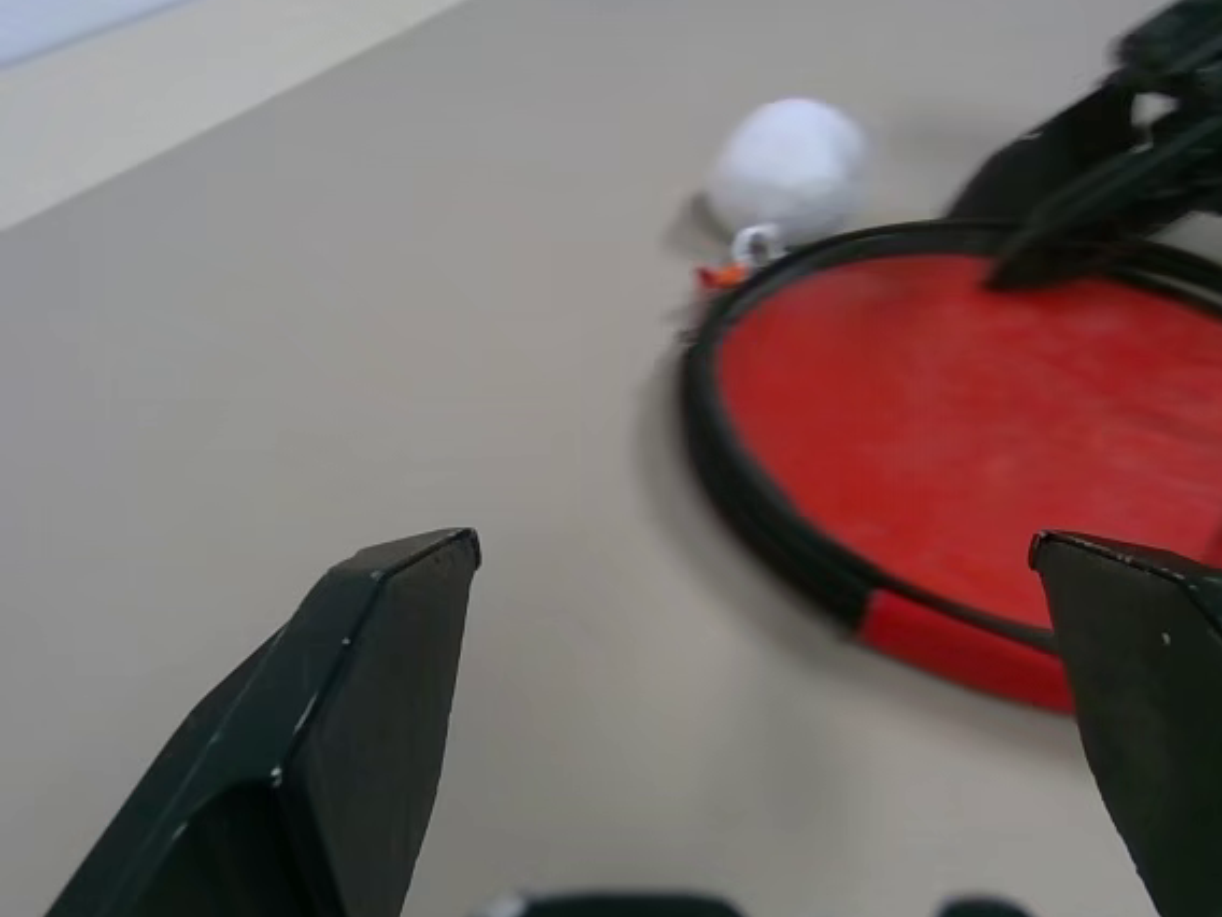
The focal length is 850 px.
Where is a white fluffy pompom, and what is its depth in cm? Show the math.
Pixel: (786, 171)
Edges: (720, 157), (860, 182)
Size in pixels = √((860 − 720)² + (182 − 157)²) = 142 px
True size ≈ 5.5 cm
Depth = focal length × true size ÷ size in pixels = 850 × 5.5 ÷ 142 = 32.9 cm
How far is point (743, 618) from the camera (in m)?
0.213
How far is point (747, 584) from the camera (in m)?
0.221
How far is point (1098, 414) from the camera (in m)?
0.244
